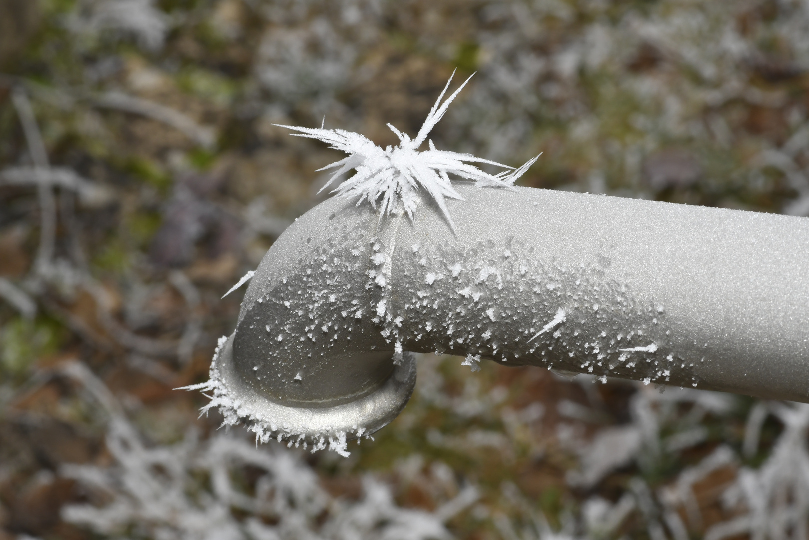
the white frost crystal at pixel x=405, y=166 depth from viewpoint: 20.2 cm.
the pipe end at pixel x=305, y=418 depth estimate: 22.2 cm.
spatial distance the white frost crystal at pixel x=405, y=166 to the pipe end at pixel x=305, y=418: 6.3 cm.
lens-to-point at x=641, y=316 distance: 18.6 cm.
